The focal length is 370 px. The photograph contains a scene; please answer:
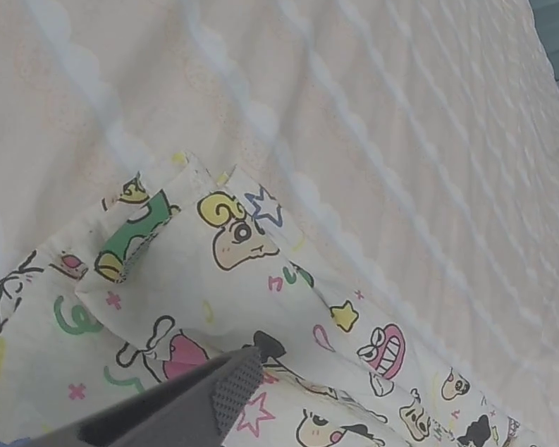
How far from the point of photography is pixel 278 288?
0.204 m

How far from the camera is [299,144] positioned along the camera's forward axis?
0.252 meters

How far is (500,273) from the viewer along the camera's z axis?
0.424 meters

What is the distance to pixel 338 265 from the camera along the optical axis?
0.263 meters

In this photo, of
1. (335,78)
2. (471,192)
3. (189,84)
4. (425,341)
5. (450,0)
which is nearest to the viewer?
(189,84)

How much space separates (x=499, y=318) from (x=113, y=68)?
46.8 centimetres

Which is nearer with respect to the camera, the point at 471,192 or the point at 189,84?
the point at 189,84

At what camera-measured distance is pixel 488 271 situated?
0.403 m

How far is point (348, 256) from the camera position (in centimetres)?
27.0

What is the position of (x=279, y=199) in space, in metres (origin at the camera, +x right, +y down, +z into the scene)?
(0.000, -0.015, 0.236)

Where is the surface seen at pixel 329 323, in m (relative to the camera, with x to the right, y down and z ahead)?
(0.028, 0.061, 0.223)

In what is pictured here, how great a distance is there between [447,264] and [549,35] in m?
1.373

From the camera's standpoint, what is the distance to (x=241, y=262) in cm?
19.1

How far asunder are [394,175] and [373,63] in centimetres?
10.5

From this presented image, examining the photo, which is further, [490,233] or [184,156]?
[490,233]

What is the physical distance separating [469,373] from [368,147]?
0.265 meters

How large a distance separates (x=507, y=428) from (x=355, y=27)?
485mm

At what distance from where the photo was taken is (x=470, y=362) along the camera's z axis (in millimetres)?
349

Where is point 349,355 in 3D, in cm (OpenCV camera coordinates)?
(4.0, 8.3, 22.4)

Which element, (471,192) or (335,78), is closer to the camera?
(335,78)

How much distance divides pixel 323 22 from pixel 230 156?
0.147 m

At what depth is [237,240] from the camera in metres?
0.186

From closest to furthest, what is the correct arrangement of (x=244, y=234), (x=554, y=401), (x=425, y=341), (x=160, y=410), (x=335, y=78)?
(x=160, y=410) < (x=244, y=234) < (x=335, y=78) < (x=425, y=341) < (x=554, y=401)
